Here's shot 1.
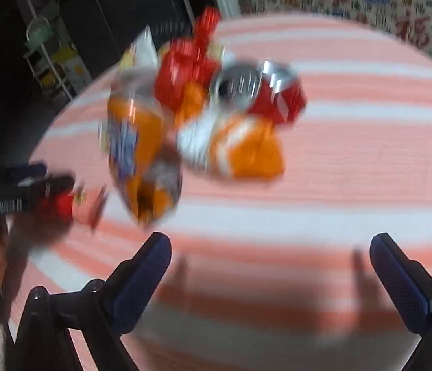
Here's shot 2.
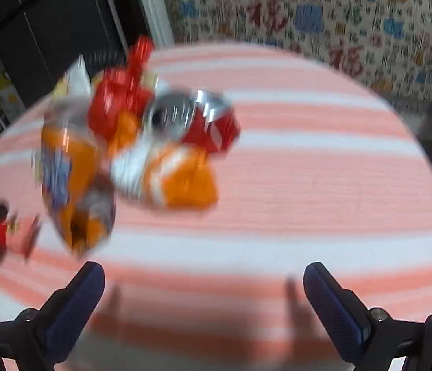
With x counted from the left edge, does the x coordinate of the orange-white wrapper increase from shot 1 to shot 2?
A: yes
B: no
B: no
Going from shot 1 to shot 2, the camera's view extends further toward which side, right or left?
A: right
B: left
A: right
